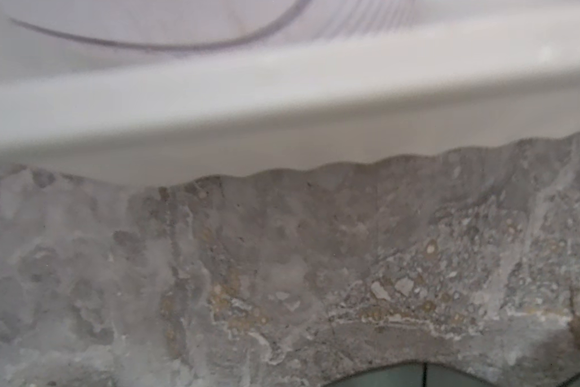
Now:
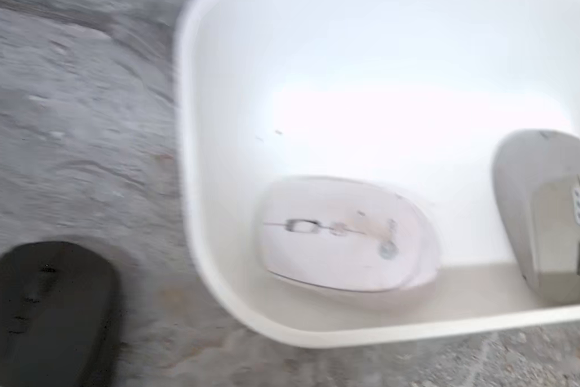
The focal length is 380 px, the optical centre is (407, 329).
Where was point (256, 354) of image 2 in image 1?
[60, 222]
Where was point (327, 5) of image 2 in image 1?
out of view
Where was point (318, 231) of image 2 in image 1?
out of view
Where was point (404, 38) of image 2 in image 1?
out of view
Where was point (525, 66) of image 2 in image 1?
out of view
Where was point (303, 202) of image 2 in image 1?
out of view
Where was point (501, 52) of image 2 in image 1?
out of view
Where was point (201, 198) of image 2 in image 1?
out of view
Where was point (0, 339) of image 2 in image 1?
out of view
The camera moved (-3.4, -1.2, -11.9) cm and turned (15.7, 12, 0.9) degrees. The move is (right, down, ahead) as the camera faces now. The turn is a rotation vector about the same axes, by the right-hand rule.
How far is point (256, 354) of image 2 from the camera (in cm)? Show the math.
Same point in image 1: (60, 222)
Lens distortion: small, but non-square pixels can throw off triangulation
Estimated depth ~ 20.5 cm
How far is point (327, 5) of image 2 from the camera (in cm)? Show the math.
Same point in image 1: out of view, so can't triangulate
Estimated depth ~ 18.2 cm
